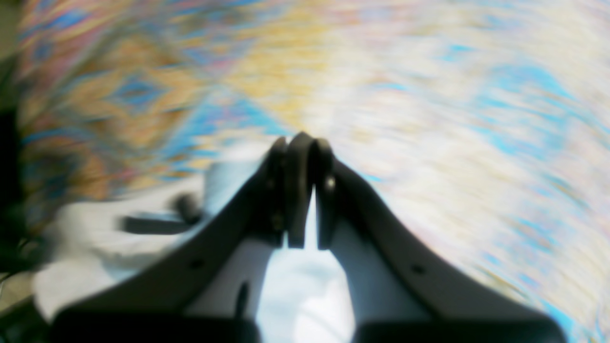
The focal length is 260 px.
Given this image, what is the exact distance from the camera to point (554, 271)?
0.773ft

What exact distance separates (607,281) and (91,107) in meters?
0.48

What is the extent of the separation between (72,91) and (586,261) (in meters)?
0.46

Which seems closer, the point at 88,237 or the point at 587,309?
the point at 88,237

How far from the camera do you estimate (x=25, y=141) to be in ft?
0.63

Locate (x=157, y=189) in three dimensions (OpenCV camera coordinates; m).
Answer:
(-0.115, 0.014, 0.202)

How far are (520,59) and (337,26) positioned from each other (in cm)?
16.8

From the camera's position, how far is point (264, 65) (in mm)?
208

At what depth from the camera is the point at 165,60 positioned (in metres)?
0.20

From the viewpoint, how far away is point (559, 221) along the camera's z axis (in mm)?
234

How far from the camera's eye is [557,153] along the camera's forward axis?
233 mm

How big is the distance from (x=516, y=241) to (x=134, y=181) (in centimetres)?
32.5

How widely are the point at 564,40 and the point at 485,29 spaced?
0.08m

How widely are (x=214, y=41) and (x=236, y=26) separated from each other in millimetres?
21

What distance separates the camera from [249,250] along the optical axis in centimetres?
7.1

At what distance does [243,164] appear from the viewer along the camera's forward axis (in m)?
0.21

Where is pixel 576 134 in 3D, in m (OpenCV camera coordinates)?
(0.251, -0.035, 0.237)

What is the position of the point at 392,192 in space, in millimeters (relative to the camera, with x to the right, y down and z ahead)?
(73, 17, 216)

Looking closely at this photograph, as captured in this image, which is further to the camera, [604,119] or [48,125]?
[604,119]

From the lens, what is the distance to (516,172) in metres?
0.23
